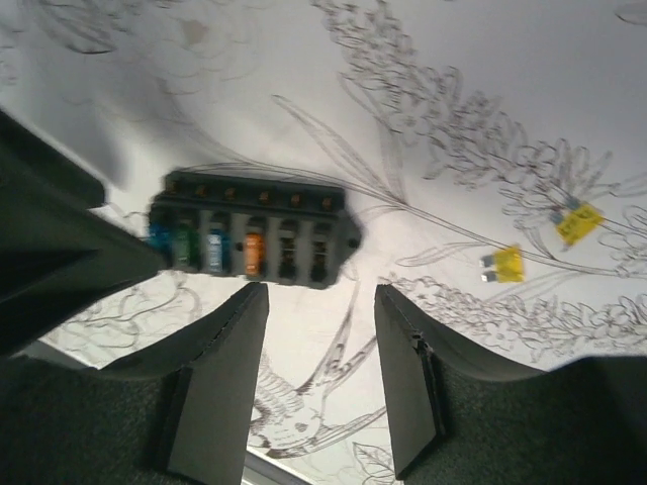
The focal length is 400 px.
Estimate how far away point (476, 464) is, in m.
0.059
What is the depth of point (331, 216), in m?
0.185
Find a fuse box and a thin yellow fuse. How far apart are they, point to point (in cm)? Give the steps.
Fuse box: at (286, 232), depth ~ 18.1 cm
Thin yellow fuse: at (576, 226), depth ~ 19.2 cm
Offset across the image ~ 14.0 cm
Depth offset = 19.2 - 18.1 = 1.1 cm
Straight-line distance = sqrt(offset across the image**2 + depth offset**2) = sqrt(14.0**2 + 1.1**2) = 14.0 cm
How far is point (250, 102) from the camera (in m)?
0.188
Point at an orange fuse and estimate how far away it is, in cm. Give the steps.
Position in the image: (255, 245)
Edges: (255, 233), (255, 275)
Apparent size = 275 - 233 = 42 px
True size ~ 2.0 cm
Distance from the camera = focal length * true size / apparent size = 400 * 2.0 / 42 = 19.0 cm
